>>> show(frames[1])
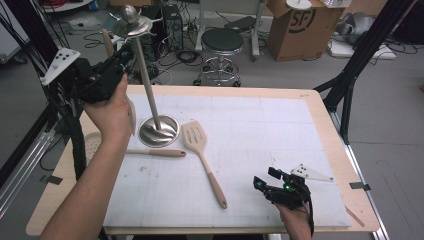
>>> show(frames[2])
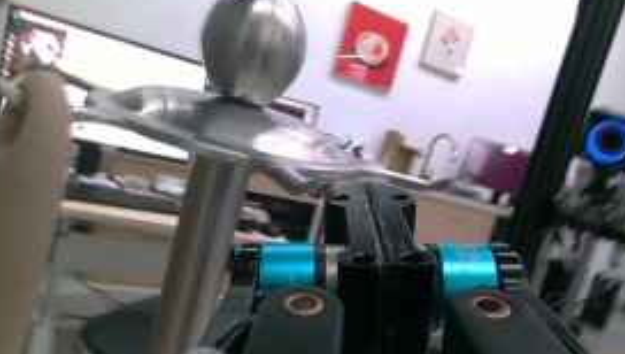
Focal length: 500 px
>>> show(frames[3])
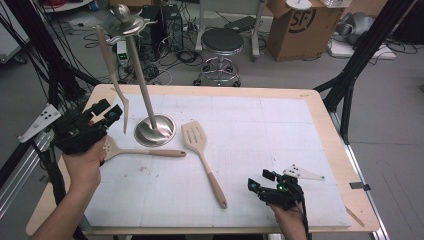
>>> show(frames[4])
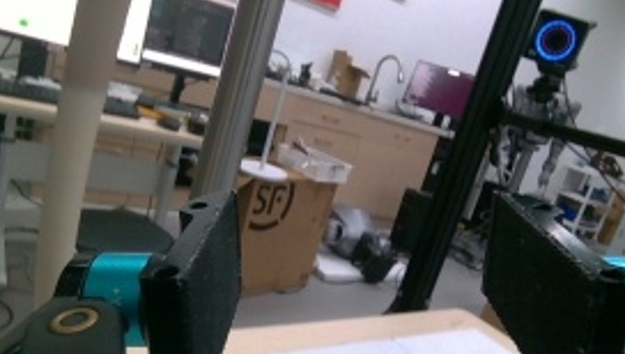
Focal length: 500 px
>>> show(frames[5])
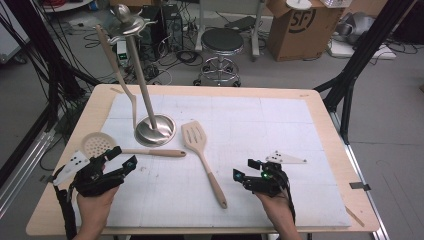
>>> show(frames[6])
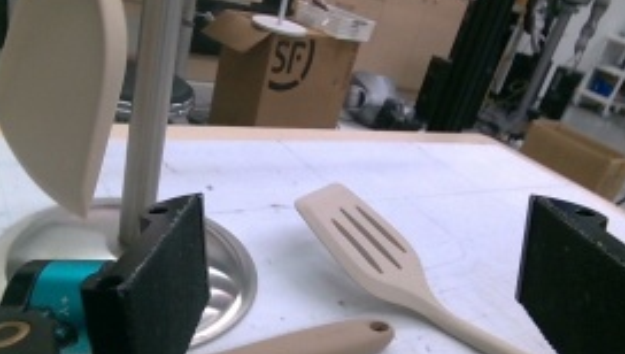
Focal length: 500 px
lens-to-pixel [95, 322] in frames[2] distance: 1.22m
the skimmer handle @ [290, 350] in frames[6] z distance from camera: 0.24m
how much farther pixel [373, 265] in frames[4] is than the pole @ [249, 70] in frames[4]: 2.34m
